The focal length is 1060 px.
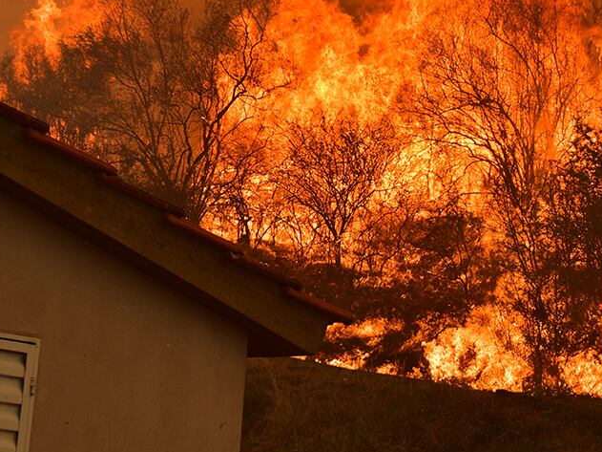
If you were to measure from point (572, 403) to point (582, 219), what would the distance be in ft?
25.8

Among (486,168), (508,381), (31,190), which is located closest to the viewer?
(31,190)

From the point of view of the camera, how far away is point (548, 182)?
27.0 metres

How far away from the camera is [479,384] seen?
25478 mm

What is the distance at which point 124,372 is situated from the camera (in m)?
7.37

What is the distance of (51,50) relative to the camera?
39620 millimetres

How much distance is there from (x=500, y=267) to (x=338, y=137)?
808 centimetres

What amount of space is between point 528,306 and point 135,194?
19238mm

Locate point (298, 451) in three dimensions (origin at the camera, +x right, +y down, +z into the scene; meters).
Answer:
(-0.03, 3.63, 17.50)

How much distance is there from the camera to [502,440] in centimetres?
1667

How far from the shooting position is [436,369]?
90.0 feet

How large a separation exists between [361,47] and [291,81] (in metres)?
2.78

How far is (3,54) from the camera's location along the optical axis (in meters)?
43.2

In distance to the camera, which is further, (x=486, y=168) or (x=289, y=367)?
(x=486, y=168)

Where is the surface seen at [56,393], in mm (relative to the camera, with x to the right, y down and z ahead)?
(-1559, 1069, 7137)

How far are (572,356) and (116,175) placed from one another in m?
18.9

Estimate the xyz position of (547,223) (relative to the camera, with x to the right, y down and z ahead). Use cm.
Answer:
(606, -6, 2578)

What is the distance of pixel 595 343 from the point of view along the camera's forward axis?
23911mm

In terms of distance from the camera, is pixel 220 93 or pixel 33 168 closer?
pixel 33 168

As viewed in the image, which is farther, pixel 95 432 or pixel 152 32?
pixel 152 32

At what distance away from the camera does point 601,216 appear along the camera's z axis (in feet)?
80.4

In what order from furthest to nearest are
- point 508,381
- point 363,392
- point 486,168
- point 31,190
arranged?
1. point 486,168
2. point 508,381
3. point 363,392
4. point 31,190

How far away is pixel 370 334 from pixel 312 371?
7154mm
